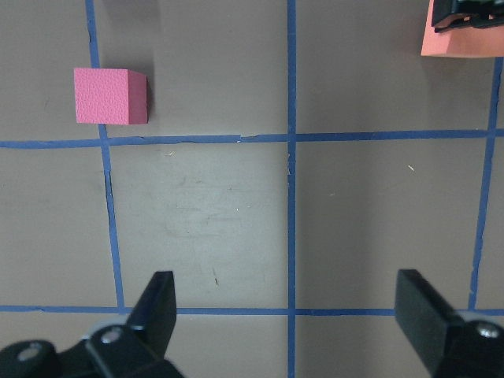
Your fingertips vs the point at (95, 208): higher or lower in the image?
Lower.
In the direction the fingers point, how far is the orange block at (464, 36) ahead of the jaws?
~24 centimetres.
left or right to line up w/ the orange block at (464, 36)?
Right.
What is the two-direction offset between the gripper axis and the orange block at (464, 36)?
19 centimetres right, 14 centimetres up.
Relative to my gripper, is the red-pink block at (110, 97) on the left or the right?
Left.
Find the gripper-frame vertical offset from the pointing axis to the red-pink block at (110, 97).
9 centimetres up.
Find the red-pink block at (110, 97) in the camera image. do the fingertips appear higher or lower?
Lower.
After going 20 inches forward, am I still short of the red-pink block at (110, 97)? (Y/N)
N.
